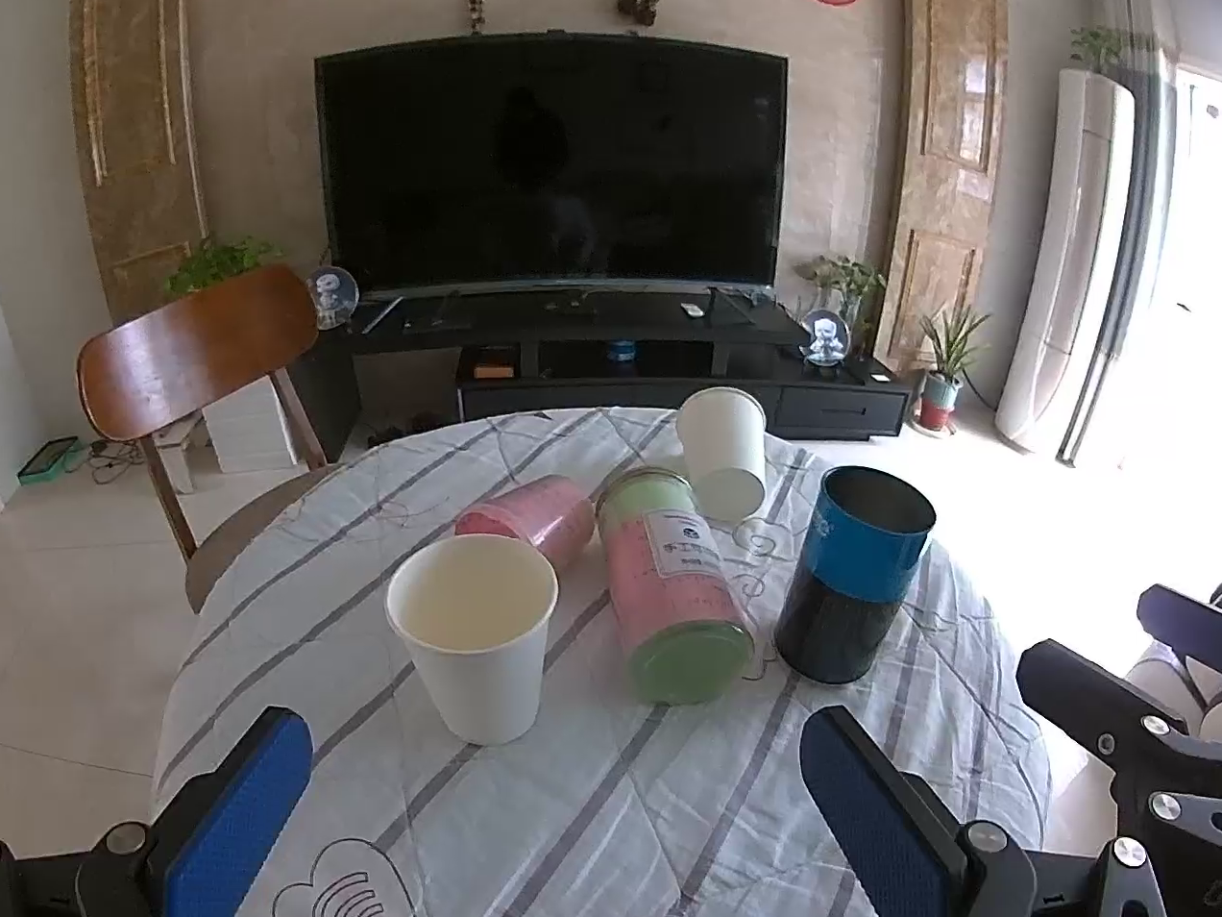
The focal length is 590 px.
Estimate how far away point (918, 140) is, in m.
1.462
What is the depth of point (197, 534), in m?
1.619
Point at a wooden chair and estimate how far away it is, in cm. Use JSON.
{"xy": [201, 360], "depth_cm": 81.2}
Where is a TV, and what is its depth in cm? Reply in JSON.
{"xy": [551, 168], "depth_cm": 152.1}
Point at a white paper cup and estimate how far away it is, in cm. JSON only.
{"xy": [724, 452], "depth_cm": 40.9}
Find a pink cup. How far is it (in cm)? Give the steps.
Location: (532, 516)
Edge pixels: (489, 498), (592, 536)
Span in pixels = sqrt((592 - 489)^2 + (536 - 498)^2) = 110 px
Real span: about 7.1 cm
Depth = focal length * real span / span in pixels = 590 * 7.1 / 110 = 38.1 cm
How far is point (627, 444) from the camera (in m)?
0.515
